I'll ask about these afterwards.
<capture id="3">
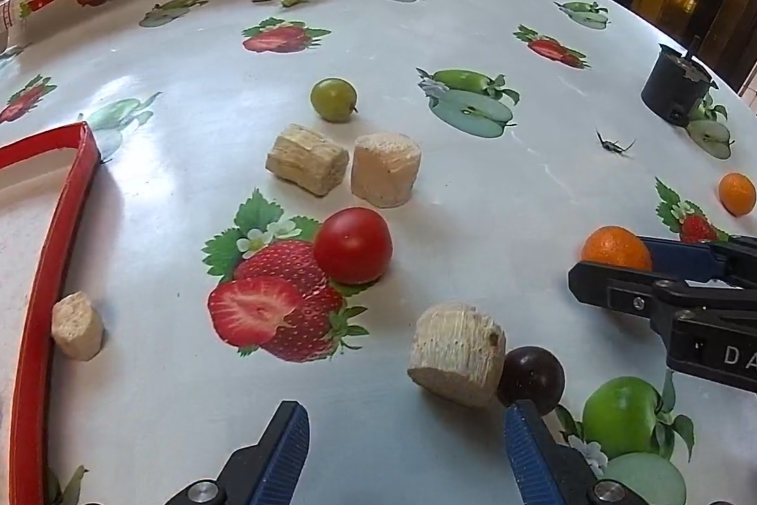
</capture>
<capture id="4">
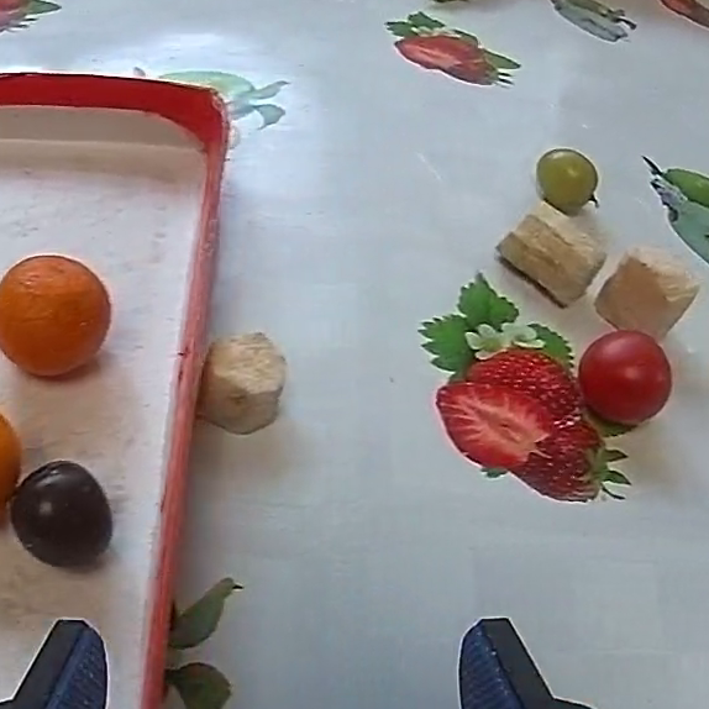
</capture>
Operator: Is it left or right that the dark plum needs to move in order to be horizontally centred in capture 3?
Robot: left
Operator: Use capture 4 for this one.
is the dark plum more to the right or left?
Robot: left
